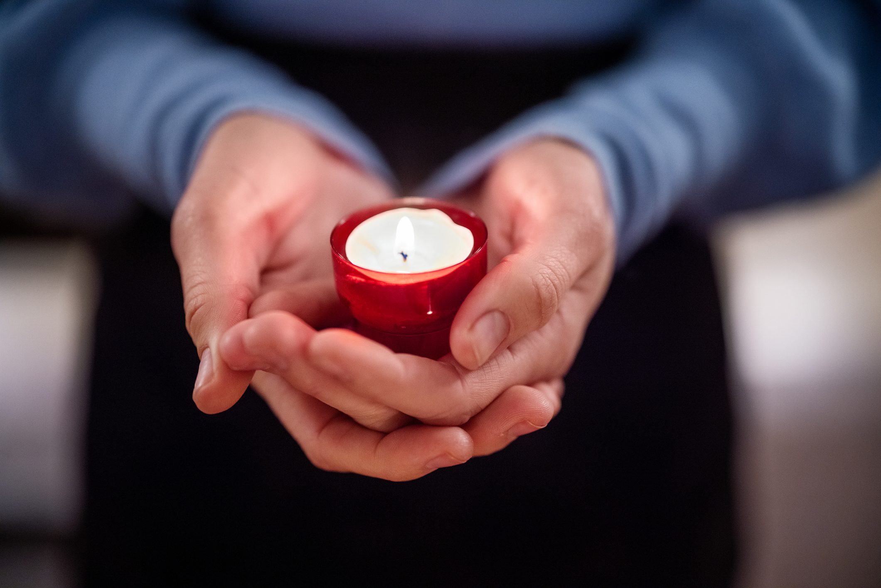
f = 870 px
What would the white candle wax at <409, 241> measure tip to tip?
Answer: ~42 mm.
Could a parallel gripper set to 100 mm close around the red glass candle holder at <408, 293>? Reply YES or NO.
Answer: YES.
